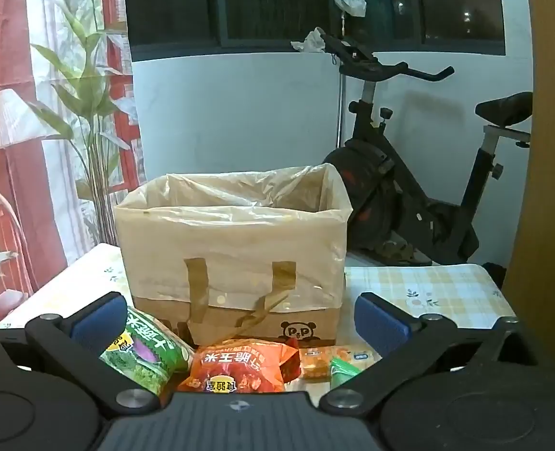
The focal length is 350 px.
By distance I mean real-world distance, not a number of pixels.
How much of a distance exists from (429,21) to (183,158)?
1.317 metres

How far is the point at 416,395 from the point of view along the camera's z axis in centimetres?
5.6

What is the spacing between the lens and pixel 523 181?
1138 mm

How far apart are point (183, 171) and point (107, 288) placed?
2.725 ft

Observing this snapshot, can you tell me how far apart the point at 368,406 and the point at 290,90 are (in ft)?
5.608

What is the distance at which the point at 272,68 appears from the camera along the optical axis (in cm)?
154.6

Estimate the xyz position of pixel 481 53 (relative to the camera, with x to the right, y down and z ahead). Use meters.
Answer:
(0.868, -0.691, 1.181)

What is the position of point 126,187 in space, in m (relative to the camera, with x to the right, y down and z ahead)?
(-0.439, -0.108, 0.971)

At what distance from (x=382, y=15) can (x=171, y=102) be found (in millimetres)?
1223

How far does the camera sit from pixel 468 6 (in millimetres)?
1173

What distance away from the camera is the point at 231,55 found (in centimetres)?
141.0

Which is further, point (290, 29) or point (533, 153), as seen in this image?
point (290, 29)

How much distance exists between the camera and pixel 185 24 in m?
1.380

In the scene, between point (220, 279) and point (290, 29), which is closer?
point (220, 279)

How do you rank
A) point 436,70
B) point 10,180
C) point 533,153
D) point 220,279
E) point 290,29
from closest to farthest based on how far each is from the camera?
point 220,279 → point 10,180 → point 533,153 → point 436,70 → point 290,29

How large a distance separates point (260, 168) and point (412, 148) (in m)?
0.723

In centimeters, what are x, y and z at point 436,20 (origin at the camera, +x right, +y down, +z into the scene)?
(77.5, -93.6, 135.6)

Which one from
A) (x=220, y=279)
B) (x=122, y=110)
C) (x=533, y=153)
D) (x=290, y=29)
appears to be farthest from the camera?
(x=290, y=29)

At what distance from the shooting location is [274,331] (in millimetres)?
472

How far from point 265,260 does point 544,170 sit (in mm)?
683

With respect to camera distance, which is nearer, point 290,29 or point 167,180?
point 167,180

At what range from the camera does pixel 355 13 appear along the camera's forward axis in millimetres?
1606

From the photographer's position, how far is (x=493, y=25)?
42.96 inches
